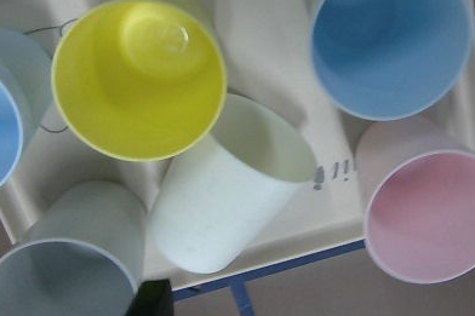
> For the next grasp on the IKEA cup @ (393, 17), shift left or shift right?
Going by the photo, right.
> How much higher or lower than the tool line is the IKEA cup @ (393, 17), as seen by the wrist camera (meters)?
Nudge it 0.078 meters up.
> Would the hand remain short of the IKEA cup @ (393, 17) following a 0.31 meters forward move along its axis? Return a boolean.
False
